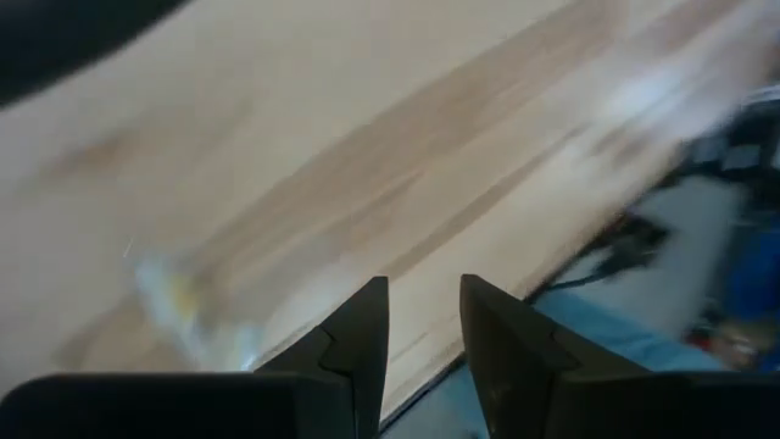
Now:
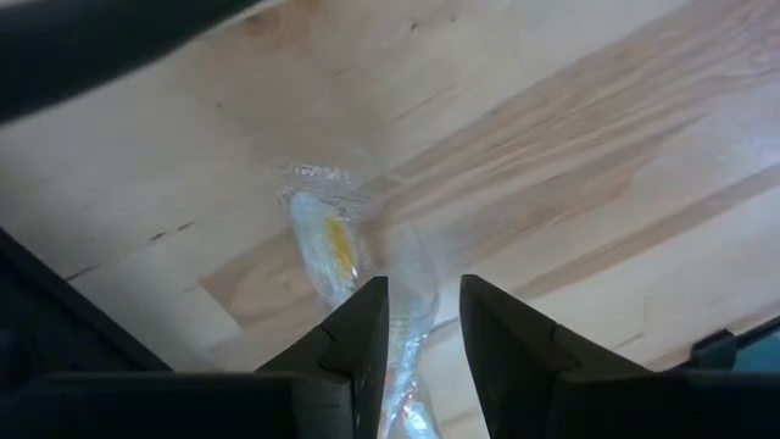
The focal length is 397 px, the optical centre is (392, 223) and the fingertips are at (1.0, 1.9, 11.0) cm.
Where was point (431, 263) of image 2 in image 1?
[256, 302]
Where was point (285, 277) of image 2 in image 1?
[128, 338]
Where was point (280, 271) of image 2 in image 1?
[123, 334]
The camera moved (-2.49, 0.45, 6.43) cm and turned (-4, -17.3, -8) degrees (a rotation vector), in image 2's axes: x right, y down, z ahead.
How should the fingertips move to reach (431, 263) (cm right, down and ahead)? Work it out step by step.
Match in image 1: (256, 302)
Lens distortion: small
Corrected for the turn = (256, 302) rotated by (4, 17.3, 8) degrees = (374, 260)
Shift in x = 374 - 431 = -57 px
Pixels from centre = 374 - 392 = -18 px
Depth = (focal length · move right - pixels from centre · move ahead) / shift = (397 · (-2.49) - (-18) · 6.43) / (-57) = (-988.53 - (-115.74)) / (-57) = -872.79 / (-57) = 15.3 cm
Right of the camera = (x - centre x) · depth / focal length = (431 - 392) · 15.3 / 397 = 1.5 cm
Down from the camera = (y - centre y) · depth / focal length = (263 - 223) · 15.3 / 397 = 1.5 cm
From the fingertips = (right, down, depth) - fingertips = (1.5, 1.5, 15.3) - (1.0, 1.9, 11.0) = (0.5, -0.4, 4.3) cm
Would closing now pinch that exact spot? no
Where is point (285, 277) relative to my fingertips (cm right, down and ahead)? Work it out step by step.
Match in image 1: (128, 338)
Lens distortion: small, but there's too little parallax to triangulate reliably
Depth ≈ 13.7 cm
Right of the camera = (x - centre x) · depth / focal length = (285 - 392) · 13.7 / 397 = -3.7 cm
Down from the camera = (y - centre y) · depth / focal length = (277 - 223) · 13.7 / 397 = 1.9 cm
From the fingertips = (right, down, depth) - fingertips = (-3.7, 1.9, 13.7) - (1.0, 1.9, 11.0) = (-4.7, 0.0, 2.7) cm
Would closing now pinch that exact spot? no
